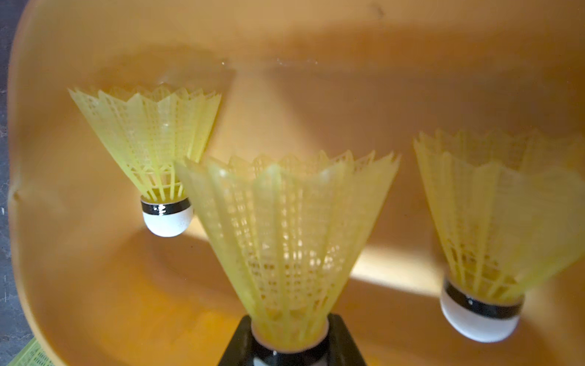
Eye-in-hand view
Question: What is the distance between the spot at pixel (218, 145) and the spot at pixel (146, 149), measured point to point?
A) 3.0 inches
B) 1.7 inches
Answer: B

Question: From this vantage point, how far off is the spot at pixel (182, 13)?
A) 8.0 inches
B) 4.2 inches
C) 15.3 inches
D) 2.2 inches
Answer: B

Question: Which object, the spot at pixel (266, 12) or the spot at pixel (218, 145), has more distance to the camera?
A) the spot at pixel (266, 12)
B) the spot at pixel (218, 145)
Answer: B

